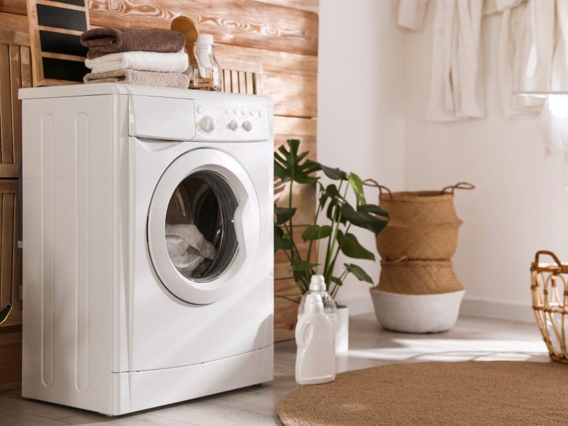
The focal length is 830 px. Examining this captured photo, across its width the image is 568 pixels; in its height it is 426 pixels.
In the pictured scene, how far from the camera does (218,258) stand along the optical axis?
7.68 feet

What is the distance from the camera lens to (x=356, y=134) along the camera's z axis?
12.4 ft

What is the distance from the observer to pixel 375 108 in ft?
12.8

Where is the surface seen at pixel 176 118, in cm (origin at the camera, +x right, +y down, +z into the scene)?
(-28, -25, 215)

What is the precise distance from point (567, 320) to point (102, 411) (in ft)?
4.85

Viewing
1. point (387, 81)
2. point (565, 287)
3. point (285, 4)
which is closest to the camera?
point (565, 287)

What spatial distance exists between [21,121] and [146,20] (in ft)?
1.98

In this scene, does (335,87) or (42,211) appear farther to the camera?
(335,87)

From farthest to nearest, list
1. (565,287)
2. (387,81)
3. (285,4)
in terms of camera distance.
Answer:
(387,81) → (285,4) → (565,287)

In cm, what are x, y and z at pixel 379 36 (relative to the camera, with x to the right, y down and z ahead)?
(45, -83, 391)

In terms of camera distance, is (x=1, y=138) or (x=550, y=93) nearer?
(x=1, y=138)

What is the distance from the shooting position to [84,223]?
6.93ft

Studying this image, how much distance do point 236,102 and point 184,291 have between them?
21.9 inches

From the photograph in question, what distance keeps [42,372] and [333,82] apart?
6.32ft

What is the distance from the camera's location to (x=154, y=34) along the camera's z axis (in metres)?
2.23

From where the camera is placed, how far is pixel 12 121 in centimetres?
235

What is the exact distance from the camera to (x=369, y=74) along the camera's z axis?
12.6 feet

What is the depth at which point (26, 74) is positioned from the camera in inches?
93.6

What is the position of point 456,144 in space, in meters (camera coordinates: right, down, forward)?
(0.82, -0.33, 3.93)

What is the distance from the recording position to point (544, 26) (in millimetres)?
3502

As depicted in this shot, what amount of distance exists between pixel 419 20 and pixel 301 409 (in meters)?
2.40

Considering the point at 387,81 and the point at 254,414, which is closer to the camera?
the point at 254,414

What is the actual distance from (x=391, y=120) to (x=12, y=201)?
215cm
